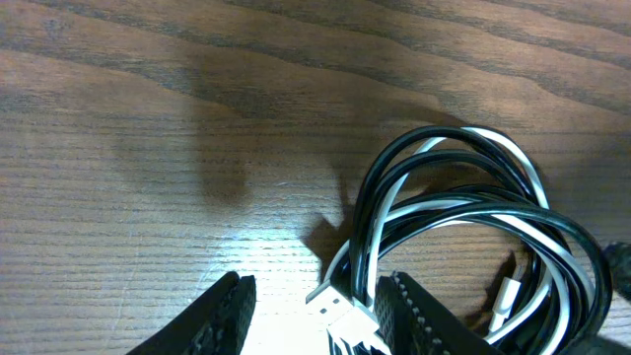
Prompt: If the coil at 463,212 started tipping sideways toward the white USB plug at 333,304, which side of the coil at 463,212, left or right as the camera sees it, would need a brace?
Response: left

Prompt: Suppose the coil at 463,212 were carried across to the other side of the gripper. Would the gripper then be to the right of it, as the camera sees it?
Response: yes

